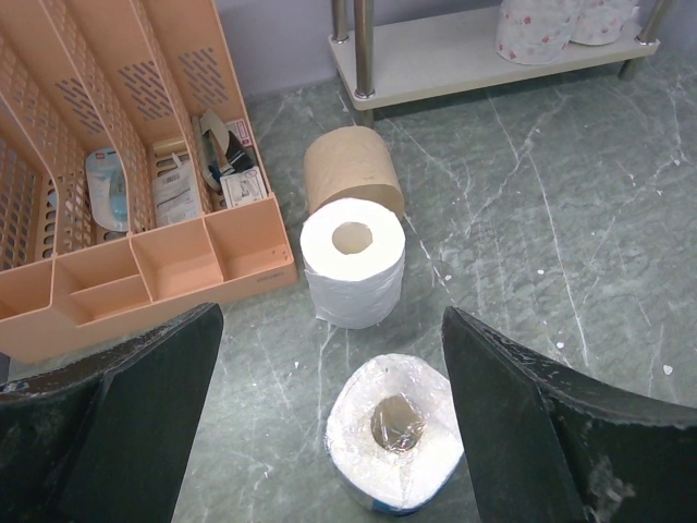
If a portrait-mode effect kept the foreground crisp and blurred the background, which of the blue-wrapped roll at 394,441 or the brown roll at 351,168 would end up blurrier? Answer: The brown roll
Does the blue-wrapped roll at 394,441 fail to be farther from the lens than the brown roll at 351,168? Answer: Yes
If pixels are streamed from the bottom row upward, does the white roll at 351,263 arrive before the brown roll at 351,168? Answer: Yes
